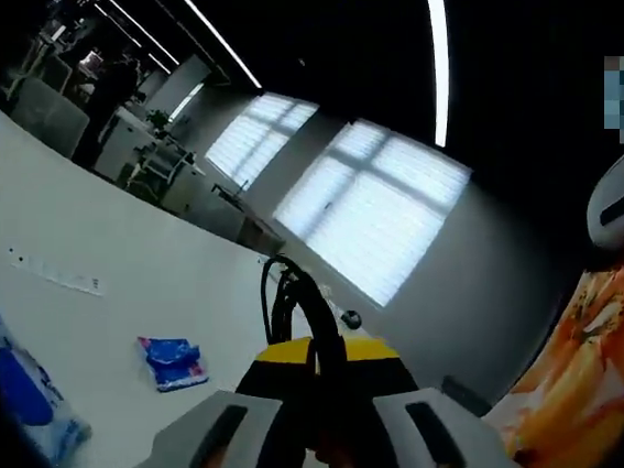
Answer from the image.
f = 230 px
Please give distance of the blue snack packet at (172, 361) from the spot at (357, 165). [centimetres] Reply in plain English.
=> In the real scene, the blue snack packet at (172, 361) and the spot at (357, 165) are separated by 272.0 centimetres, point to point.
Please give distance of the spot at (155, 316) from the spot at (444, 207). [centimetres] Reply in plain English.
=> In the real scene, the spot at (155, 316) and the spot at (444, 207) are separated by 247.6 centimetres, point to point.
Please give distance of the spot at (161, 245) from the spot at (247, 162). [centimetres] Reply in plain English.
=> In the real scene, the spot at (161, 245) and the spot at (247, 162) are separated by 311.5 centimetres, point to point.
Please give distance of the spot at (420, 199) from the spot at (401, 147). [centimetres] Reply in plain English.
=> In the real scene, the spot at (420, 199) and the spot at (401, 147) are separated by 75.1 centimetres, point to point.
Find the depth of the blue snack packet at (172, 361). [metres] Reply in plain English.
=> The camera is separated from the blue snack packet at (172, 361) by 0.310 metres.
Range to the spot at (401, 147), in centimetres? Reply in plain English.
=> The range from the camera to the spot at (401, 147) is 253.5 centimetres.
